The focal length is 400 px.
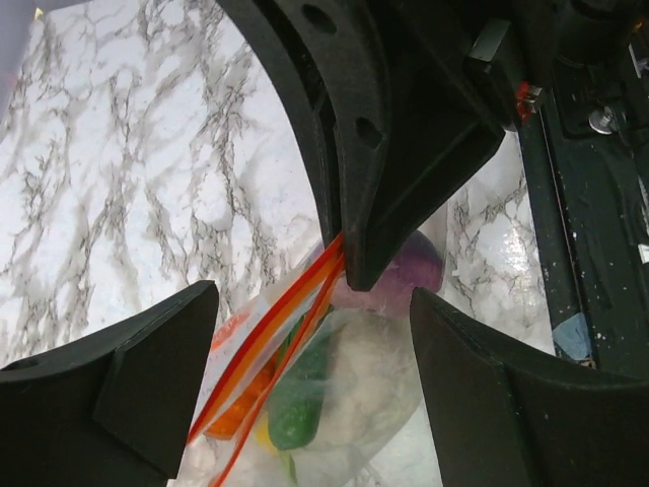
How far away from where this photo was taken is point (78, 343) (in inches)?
3.51

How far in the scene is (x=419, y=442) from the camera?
326mm

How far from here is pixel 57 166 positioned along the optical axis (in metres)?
0.54

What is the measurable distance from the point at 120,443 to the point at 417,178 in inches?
4.45

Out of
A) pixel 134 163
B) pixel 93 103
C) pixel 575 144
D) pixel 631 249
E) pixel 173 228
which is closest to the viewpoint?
pixel 631 249

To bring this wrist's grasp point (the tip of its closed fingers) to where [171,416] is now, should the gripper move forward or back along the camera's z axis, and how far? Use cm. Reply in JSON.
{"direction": "back", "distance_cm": 4.0}

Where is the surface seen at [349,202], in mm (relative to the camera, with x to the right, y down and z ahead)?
(7, -15, 131)

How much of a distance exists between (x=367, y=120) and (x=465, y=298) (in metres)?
0.29

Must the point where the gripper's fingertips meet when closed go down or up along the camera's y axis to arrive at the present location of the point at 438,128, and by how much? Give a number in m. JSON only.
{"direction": "up", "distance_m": 0.059}

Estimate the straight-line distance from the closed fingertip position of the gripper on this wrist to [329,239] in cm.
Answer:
2.3

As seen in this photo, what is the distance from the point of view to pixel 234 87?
50.2cm

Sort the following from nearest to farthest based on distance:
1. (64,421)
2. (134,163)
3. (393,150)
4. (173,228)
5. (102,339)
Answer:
(64,421)
(102,339)
(393,150)
(173,228)
(134,163)

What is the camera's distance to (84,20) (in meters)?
0.63

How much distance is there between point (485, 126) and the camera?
0.423 feet

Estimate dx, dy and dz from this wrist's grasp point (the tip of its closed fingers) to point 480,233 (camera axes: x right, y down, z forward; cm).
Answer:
(14.9, -3.2, 22.0)

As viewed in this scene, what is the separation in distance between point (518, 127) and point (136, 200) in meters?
0.46

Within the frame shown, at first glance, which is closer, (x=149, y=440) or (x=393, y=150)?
(x=149, y=440)

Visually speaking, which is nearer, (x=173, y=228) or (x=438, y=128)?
(x=438, y=128)

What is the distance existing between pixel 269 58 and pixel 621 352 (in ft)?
1.15

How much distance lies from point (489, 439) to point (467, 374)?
0.01 m

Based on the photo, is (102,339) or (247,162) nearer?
(102,339)

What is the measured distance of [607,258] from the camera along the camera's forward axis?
1.107ft

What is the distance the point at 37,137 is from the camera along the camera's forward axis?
565 mm

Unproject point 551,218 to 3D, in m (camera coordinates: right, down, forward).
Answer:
(0.206, -0.027, 0.362)

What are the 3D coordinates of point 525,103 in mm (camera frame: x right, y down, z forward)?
(61, -45, 122)

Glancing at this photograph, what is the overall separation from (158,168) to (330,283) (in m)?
0.41

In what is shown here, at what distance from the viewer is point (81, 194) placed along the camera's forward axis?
50.8 cm
